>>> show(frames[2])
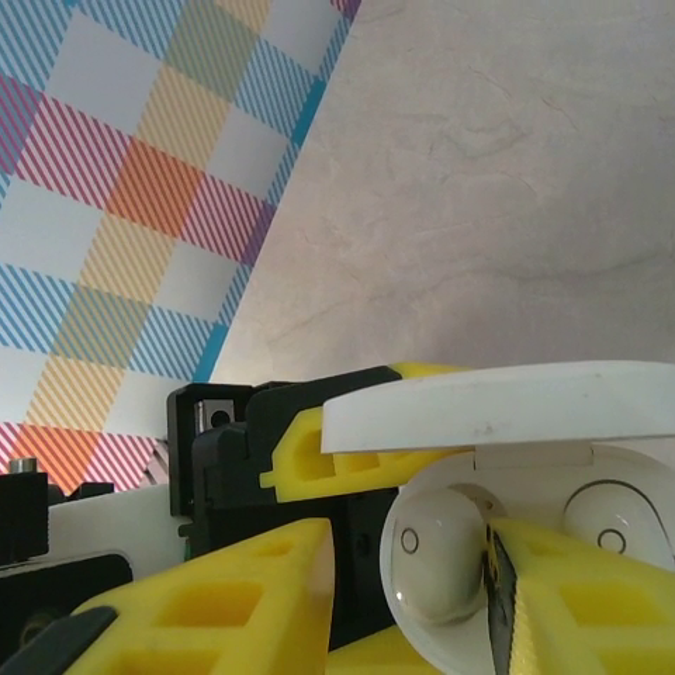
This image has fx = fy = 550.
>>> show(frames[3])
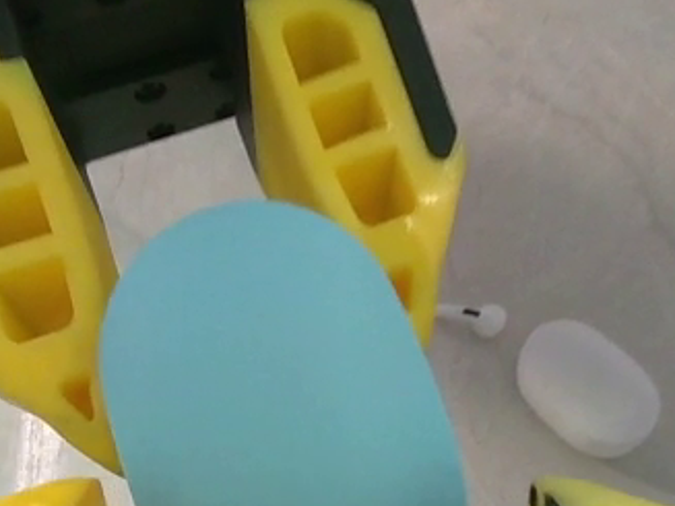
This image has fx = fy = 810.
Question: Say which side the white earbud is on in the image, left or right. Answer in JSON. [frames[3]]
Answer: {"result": "right"}

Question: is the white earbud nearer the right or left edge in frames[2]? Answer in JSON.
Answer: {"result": "right"}

